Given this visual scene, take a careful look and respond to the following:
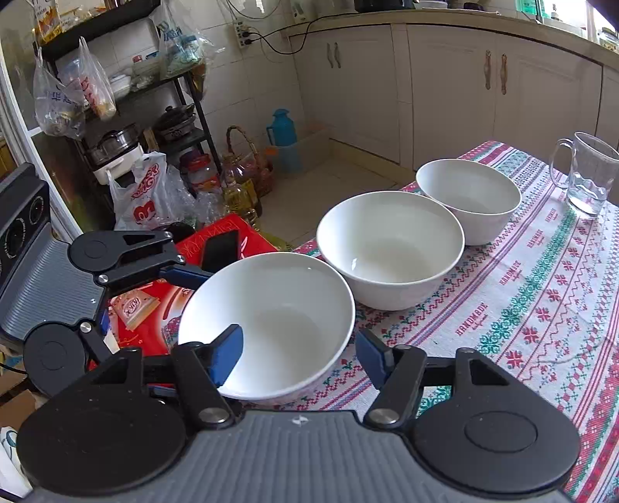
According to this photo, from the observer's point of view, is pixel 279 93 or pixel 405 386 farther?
pixel 279 93

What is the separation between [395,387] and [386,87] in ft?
4.425

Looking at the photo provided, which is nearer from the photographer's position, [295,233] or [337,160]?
[295,233]

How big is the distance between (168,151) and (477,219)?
1.350m

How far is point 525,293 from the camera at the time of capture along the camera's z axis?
0.199 meters

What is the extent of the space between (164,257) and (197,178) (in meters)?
1.242

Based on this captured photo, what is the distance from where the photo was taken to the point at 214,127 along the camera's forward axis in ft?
4.781

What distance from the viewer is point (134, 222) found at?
102.8cm

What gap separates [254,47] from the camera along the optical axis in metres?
1.287

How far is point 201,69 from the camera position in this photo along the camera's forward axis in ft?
3.122

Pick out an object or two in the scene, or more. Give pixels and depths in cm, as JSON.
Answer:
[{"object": "table", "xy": [542, 294], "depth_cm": 19.1}]

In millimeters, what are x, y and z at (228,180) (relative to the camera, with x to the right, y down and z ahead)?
(-302, -362, 1160)

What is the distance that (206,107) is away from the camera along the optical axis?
4.500ft

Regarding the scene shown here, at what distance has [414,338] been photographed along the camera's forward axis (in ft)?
0.655

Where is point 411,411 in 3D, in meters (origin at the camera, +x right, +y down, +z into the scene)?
(0.027, 0.036, 0.060)

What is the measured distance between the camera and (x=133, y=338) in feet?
1.374

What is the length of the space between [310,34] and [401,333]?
64.80 inches
